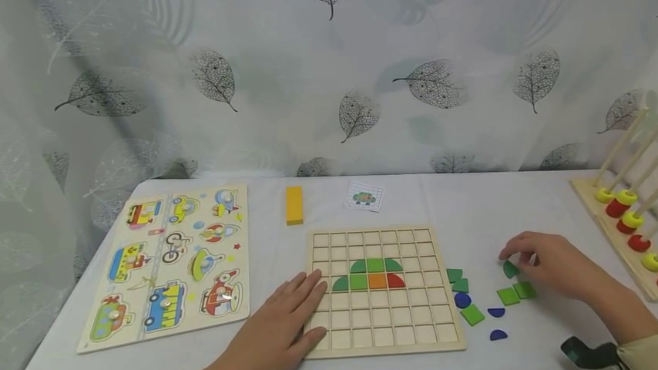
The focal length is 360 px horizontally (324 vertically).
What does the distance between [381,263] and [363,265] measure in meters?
0.029

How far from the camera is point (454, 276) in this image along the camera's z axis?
22.95 inches

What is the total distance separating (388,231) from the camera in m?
0.656

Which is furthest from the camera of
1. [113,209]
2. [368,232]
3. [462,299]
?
[113,209]

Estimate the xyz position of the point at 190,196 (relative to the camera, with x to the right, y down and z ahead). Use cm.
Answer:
(-26.9, 2.3, 74.5)

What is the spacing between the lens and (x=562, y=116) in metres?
0.670

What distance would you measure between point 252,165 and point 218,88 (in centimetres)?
19.1

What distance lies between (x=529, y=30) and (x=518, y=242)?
0.380 metres

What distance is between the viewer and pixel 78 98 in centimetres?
61.6

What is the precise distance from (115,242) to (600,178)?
0.912m

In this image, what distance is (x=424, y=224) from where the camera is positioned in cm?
65.9

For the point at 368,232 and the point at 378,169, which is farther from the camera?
the point at 378,169

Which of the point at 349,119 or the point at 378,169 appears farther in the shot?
the point at 378,169

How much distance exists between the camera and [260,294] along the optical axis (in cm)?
58.9

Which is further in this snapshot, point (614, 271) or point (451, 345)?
point (614, 271)

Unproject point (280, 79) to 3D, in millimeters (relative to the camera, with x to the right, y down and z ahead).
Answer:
(-82, -200, 613)

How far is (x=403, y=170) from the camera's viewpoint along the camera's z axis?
0.765 m

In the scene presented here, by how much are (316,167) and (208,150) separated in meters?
0.220

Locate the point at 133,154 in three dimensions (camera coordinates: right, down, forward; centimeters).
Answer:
(-37.4, -6.7, 73.2)

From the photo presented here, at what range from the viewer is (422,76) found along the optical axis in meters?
0.608

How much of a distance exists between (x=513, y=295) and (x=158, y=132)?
69.2 cm

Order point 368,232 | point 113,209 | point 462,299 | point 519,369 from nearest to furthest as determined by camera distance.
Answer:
point 519,369 < point 462,299 < point 368,232 < point 113,209

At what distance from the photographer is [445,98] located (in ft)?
2.068
